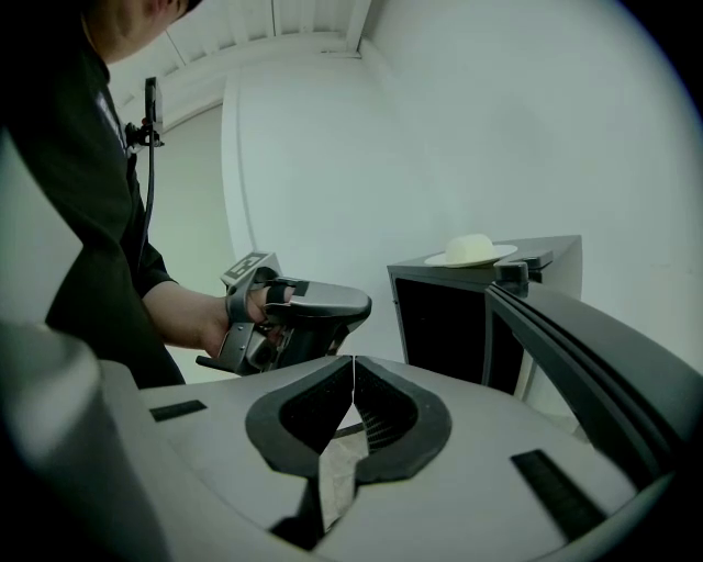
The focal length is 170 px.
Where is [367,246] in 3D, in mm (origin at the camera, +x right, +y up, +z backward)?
(62, 146, -776)

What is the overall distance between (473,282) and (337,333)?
0.187 m

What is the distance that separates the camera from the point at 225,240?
72.8cm

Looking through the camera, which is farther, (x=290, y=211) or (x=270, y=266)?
(x=290, y=211)

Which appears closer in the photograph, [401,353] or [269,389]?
[269,389]

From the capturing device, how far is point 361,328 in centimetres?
81.0

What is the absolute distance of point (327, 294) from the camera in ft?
0.512

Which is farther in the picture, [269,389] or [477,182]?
[477,182]

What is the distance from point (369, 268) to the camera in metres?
0.787

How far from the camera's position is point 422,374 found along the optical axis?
0.078 m

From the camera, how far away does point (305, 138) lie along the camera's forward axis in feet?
2.262

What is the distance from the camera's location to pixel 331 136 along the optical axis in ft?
2.318

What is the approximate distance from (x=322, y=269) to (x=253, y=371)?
2.091 feet

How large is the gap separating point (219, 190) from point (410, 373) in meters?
1.126

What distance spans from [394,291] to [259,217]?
685mm

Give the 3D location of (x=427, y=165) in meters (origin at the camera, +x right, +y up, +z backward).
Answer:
(0.404, 0.617, -0.766)

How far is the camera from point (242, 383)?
0.062m

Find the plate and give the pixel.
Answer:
(503, 251)
